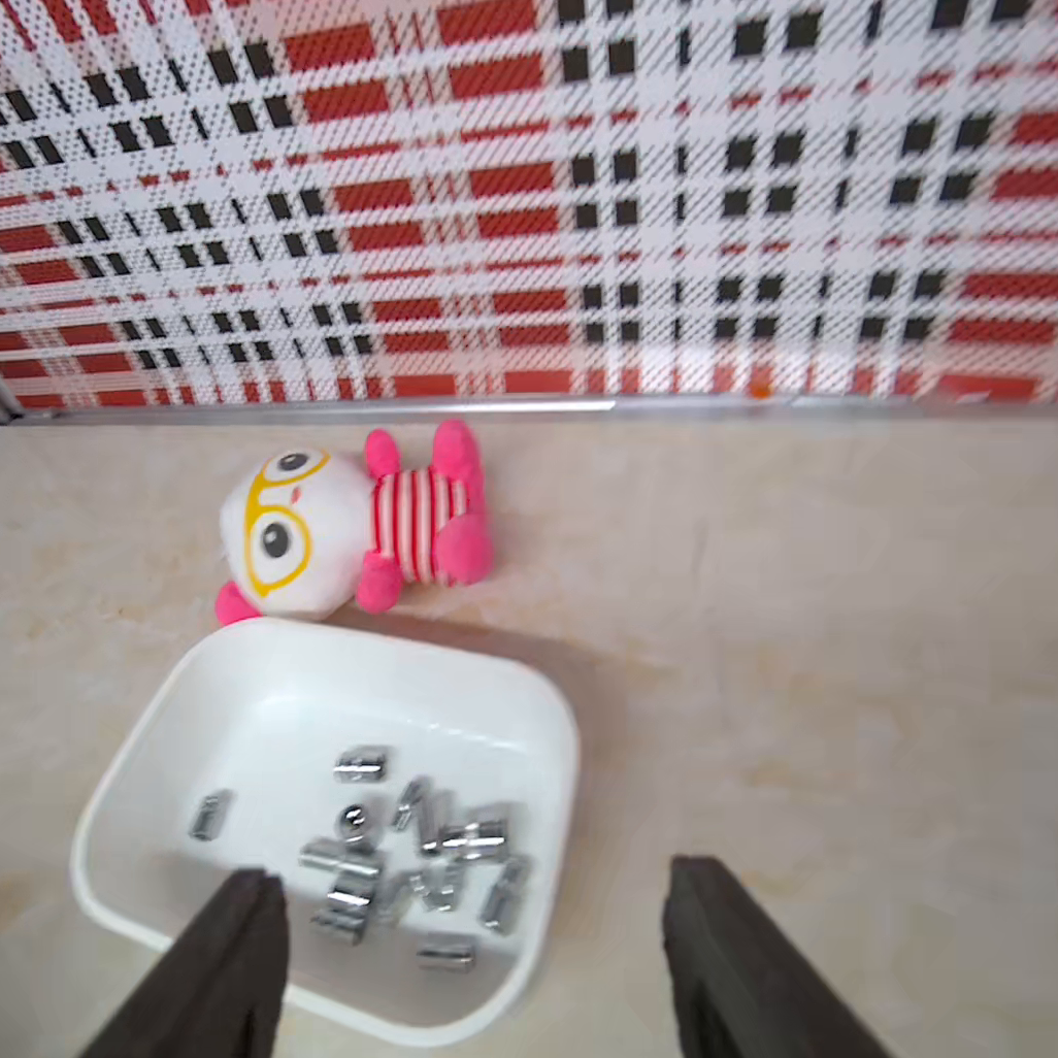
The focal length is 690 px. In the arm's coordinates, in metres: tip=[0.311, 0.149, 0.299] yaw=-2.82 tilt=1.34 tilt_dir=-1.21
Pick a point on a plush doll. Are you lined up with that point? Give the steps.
Plush doll: at (333, 529)
Spot straight below the gripper: below the image
Offset right in the image: about -0.126 m
Offset up in the image: about 0.311 m
Image right, in the arm's axes = (cos(yaw), sin(yaw)) = (cos(-2.82), sin(-2.82)) = (-0.949, -0.316)
Image up, in the arm's axes = (-sin(yaw), cos(yaw)) = (0.316, -0.949)
Move = offset right * image right + offset up * image up = -0.126 * (-0.949, -0.316) + 0.311 * (0.316, -0.949) = (0.218, -0.255) m
Goal = tip + move = (0.311, 0.149) + (0.218, -0.255) = (0.529, -0.106) m
Distance to move = sqrt(0.218^2 + (-0.255)^2) = 0.335 m
Lined up (within 0.02 m)? 0.335 >= 0.02, so no
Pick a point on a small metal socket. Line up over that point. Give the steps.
Small metal socket: at (361, 766)
Spot straight below the gripper: below the image
Offset right in the image: about -0.113 m
Offset up in the image: about 0.187 m
Image right, in the arm's axes = (cos(yaw), sin(yaw)) = (cos(-2.82), sin(-2.82)) = (-0.949, -0.316)
Image up, in the arm's axes = (-sin(yaw), cos(yaw)) = (0.316, -0.949)
Move = offset right * image right + offset up * image up = -0.113 * (-0.949, -0.316) + 0.187 * (0.316, -0.949) = (0.166, -0.142) m
Goal = tip + move = (0.311, 0.149) + (0.166, -0.142) = (0.477, 0.007) m
Distance to move = sqrt(0.166^2 + (-0.142)^2) = 0.218 m
Lined up before moving (within 0.02 m)? 0.218 >= 0.02, so no
